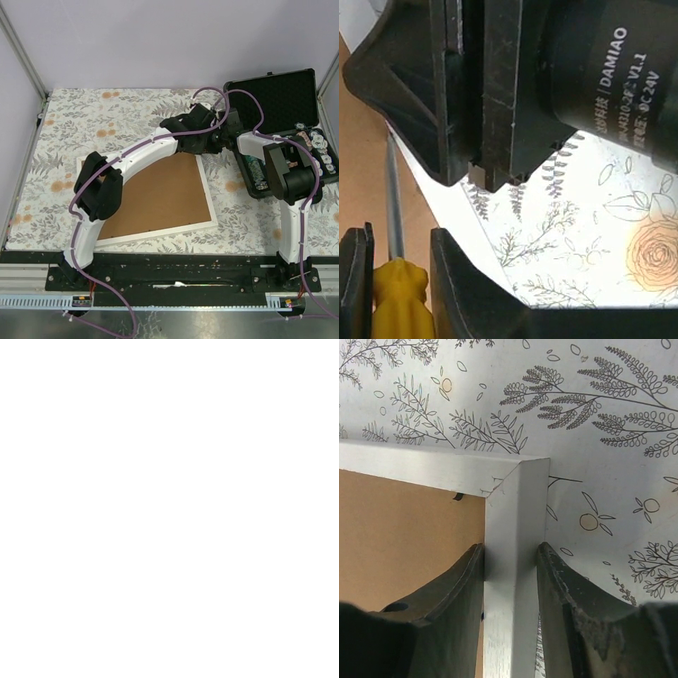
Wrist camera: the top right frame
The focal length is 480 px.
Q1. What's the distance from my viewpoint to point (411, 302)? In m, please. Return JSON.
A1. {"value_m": 0.105}

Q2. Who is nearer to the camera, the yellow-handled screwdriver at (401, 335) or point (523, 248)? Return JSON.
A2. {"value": "yellow-handled screwdriver at (401, 335)"}

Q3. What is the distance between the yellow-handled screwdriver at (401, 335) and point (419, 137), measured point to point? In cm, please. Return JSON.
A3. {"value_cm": 9.0}

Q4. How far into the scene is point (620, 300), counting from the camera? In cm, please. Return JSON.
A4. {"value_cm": 28.4}

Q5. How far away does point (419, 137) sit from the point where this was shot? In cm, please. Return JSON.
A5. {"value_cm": 17.3}

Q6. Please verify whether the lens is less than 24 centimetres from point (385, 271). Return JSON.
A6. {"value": true}

